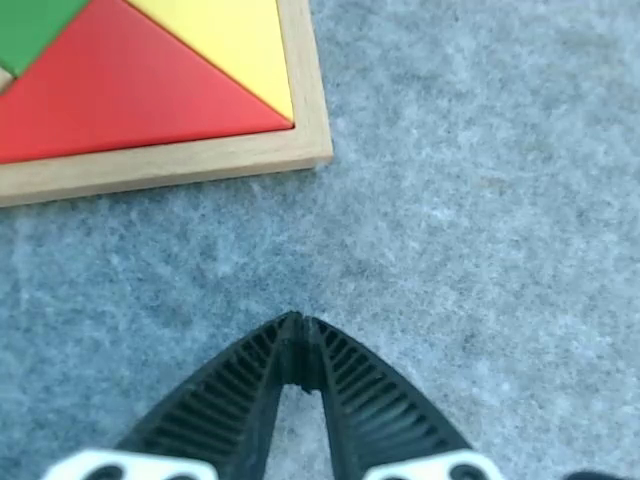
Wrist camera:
What distance separates the point at (357, 437) from the camera?
0.083 m.

How far away from the viewer does the point at (116, 99) sit?
0.124 m.

Say the depth of the point at (471, 44).
0.149 m.

depth of the point at (70, 344)
0.124 m.

Which is nearest the camera out of the point at (43, 233) and the point at (452, 73)?
The point at (43, 233).

